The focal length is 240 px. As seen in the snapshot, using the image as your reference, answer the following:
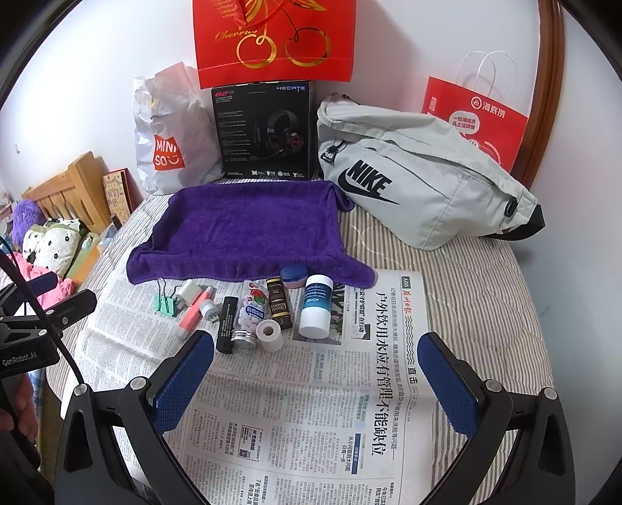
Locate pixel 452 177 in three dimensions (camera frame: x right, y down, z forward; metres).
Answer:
(0.190, -0.122, 0.279)

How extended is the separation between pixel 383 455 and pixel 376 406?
0.059 m

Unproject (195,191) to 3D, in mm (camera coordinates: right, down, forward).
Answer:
(-256, -156, 445)

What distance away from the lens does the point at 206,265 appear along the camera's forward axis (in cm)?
32.0

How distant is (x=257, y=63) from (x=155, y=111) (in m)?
0.210

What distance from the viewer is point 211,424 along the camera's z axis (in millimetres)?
197

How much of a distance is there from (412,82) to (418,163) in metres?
0.255

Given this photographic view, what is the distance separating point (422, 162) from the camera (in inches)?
12.31

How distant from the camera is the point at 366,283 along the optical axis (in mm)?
321

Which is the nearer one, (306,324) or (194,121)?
(306,324)

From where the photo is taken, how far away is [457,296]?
31.8 cm

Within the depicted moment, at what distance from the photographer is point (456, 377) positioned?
0.070m

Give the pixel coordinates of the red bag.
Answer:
(271, 37)

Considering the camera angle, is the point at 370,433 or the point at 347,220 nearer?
the point at 370,433

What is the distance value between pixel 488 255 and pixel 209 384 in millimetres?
505

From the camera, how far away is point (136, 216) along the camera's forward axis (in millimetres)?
450

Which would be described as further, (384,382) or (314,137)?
(314,137)

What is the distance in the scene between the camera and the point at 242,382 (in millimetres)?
230
